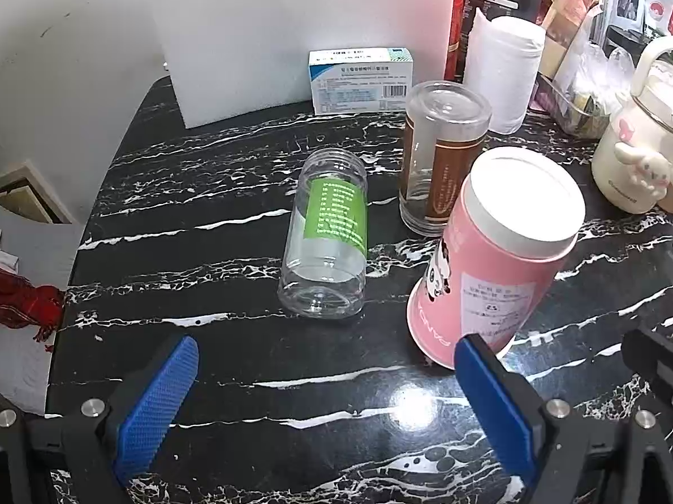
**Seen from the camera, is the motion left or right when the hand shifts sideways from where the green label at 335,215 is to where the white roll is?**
right

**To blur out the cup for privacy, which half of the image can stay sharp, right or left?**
left

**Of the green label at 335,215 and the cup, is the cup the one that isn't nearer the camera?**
no

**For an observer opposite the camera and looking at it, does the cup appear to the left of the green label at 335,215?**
yes

